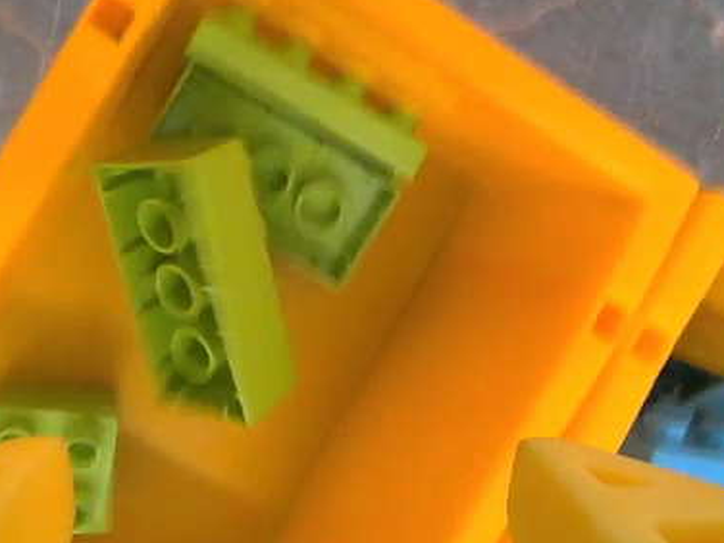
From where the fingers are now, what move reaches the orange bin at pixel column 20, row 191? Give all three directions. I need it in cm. 4.5 cm left, 1.7 cm up, 4.4 cm forward
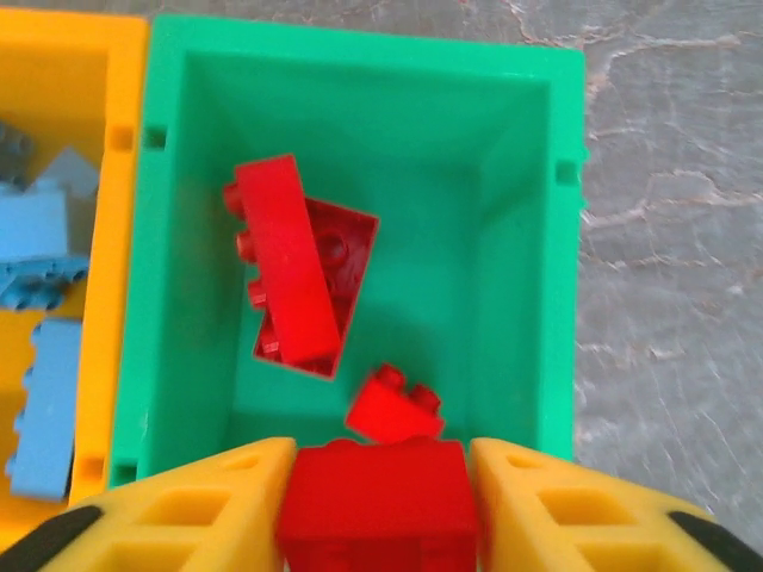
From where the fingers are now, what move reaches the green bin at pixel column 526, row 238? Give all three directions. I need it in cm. 4.3 cm right, 2.4 cm up, 6.4 cm forward
